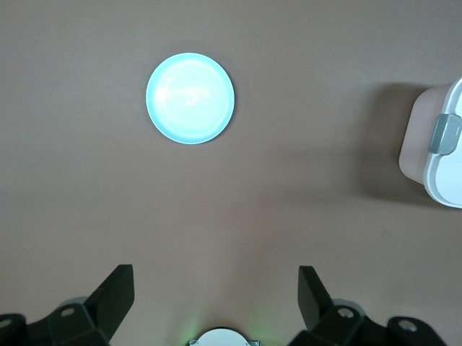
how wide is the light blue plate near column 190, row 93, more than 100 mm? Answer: Yes
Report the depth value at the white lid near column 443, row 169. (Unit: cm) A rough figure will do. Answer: 47 cm
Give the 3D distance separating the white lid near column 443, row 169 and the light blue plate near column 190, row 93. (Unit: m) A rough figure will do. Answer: 0.49 m
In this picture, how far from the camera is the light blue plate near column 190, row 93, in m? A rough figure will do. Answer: 0.59 m
